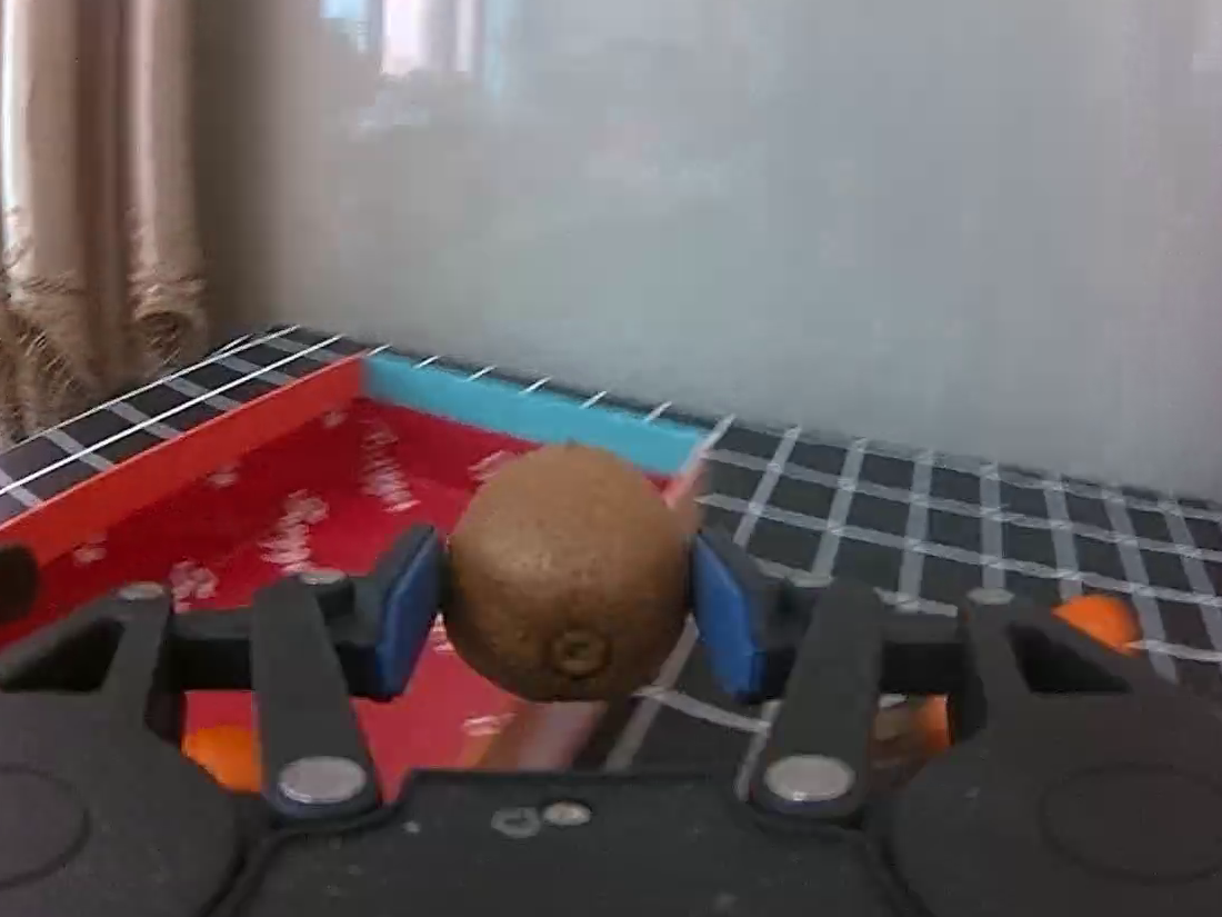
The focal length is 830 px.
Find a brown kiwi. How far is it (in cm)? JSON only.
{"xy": [567, 556], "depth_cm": 10.9}
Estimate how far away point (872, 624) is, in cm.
8.0
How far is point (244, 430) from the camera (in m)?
0.319
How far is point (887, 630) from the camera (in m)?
0.082
